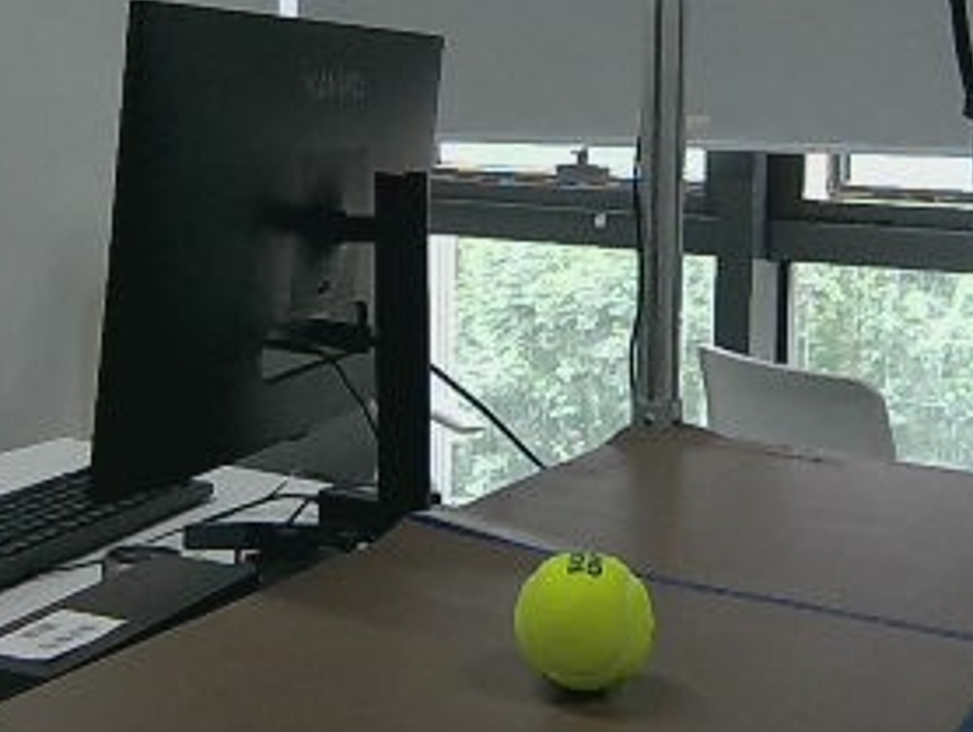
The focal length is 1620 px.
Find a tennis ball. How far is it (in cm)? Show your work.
Location: (579, 611)
Edge pixels: (584, 551), (584, 691)
Size in the image = 691 - 551 = 140 px
True size ≈ 6.6 cm
Depth = focal length · true size / size in the image = 1620 · 6.6 / 140 = 76.4 cm
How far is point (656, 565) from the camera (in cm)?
100.6
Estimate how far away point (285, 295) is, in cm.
119.9
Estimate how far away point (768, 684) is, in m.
0.820
